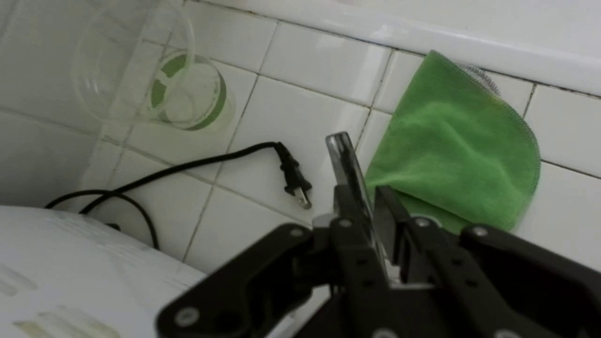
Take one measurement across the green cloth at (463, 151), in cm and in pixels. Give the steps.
Physical size ~ 11.6 cm
Edge pixels: (389, 120), (538, 183)
Size in pixels = sqrt((538 - 389)**2 + (183 - 120)**2) = 162 px
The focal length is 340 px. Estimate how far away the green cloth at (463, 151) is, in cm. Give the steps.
Depth = focal length * physical size / size in pixels = 340 * 11.6 / 162 = 24.3 cm
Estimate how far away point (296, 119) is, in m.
0.312
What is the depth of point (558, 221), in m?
0.249
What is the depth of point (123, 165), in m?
0.349
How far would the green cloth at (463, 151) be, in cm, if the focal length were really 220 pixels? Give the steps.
Depth = focal length * physical size / size in pixels = 220 * 11.6 / 162 = 15.8 cm
